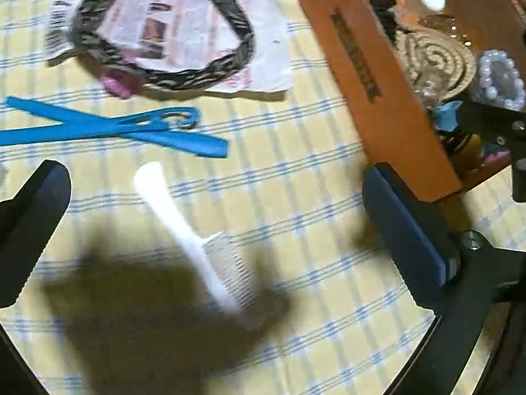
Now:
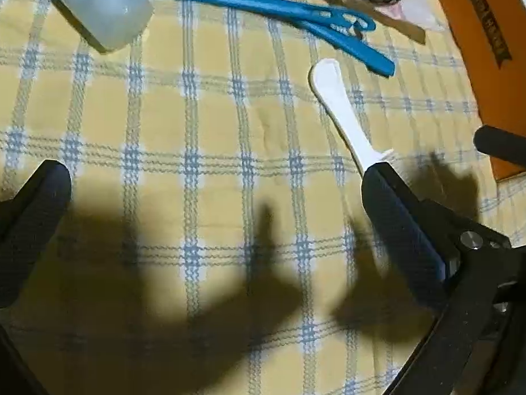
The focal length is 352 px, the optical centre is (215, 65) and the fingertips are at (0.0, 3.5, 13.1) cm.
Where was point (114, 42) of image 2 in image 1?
out of view
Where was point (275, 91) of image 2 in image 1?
[99, 204]
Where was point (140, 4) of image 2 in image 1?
out of view
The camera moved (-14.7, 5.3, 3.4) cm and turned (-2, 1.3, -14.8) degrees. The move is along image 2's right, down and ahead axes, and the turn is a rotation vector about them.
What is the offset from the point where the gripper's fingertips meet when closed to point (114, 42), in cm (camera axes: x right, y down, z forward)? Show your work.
Match in image 1: out of view, so can't triangulate
Depth ≈ 17.9 cm
Right of the camera ≈ -5.3 cm
Down from the camera ≈ -1.2 cm
From the fingertips = (right, down, depth) - fingertips = (-5.3, -1.2, 17.9) - (0.0, 3.5, 13.1) = (-5.3, -4.7, 4.8) cm
Between the fingers? no
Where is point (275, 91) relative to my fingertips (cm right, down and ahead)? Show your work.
Match in image 1: (99, 204)
Lens distortion: too large to triangulate
Depth ≈ 20.4 cm
Right of the camera = (x - centre x) * depth / focal length = (275 - 215) * 20.4 / 352 = 3.5 cm
Down from the camera = (y - centre y) * depth / focal length = (91 - 65) * 20.4 / 352 = 1.5 cm
From the fingertips = (right, down, depth) - fingertips = (3.5, 1.5, 20.4) - (0.0, 3.5, 13.1) = (3.5, -2.0, 7.3) cm
Between the fingers? no
